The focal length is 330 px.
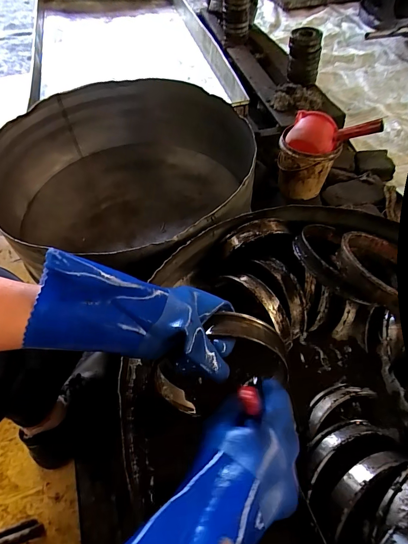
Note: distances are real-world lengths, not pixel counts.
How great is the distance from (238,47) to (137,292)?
1.58 meters

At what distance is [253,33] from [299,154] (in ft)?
3.29

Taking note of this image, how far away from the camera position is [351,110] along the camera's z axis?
1.38 m

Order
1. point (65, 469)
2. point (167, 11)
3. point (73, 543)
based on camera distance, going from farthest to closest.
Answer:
point (167, 11) → point (65, 469) → point (73, 543)

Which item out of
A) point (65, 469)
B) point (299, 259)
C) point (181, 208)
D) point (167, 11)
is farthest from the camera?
point (167, 11)

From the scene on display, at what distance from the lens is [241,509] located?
24.3 centimetres

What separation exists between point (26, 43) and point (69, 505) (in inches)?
82.34

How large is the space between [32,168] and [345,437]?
889 millimetres

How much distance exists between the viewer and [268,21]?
1859 millimetres

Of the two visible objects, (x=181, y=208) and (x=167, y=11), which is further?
(x=167, y=11)

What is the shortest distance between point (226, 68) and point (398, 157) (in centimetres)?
70.6

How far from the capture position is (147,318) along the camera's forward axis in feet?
1.10

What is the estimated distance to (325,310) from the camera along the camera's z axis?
0.53 m

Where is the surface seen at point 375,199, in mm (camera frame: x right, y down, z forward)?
(543, -231, 1027)

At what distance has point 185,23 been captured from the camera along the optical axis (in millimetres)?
1598

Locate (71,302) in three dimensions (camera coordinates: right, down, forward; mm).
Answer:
(-128, 30, 315)

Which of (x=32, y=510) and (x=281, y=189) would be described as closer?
(x=32, y=510)

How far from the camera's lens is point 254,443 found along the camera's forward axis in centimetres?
28.2

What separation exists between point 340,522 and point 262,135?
1.09 meters

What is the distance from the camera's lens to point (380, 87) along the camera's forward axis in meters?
1.49

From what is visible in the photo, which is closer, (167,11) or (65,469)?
(65,469)

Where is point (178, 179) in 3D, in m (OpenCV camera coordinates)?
(-0.075, -0.270, 0.948)

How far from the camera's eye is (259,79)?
4.433 ft
